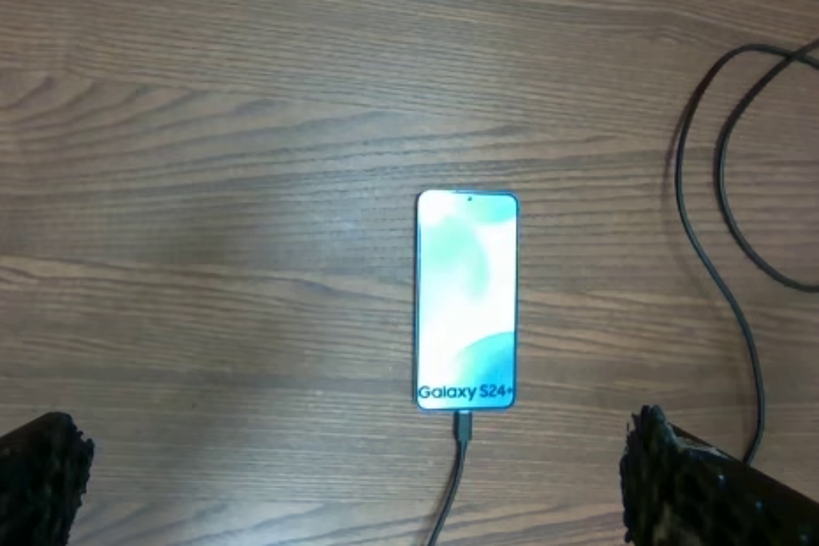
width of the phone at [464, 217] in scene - 0.075 metres
